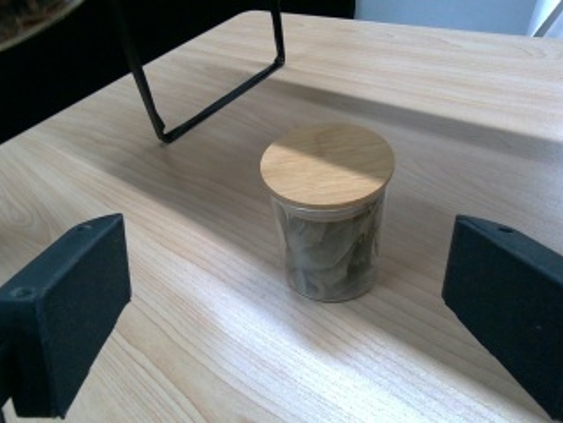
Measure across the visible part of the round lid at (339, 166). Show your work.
Physical span: about 6.5 cm
Edge pixels: (261, 166), (393, 166)
Apparent span = 393 - 261 = 132 px
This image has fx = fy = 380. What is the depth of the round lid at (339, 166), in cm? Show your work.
Distance from the camera = focal length * physical span / apparent span = 380 * 6.5 / 132 = 18.7 cm
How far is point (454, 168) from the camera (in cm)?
29.6
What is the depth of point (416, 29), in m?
0.491
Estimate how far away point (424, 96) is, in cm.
37.7
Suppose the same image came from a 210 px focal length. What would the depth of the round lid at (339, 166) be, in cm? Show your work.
Distance from the camera = focal length * physical span / apparent span = 210 * 6.5 / 132 = 10.3 cm
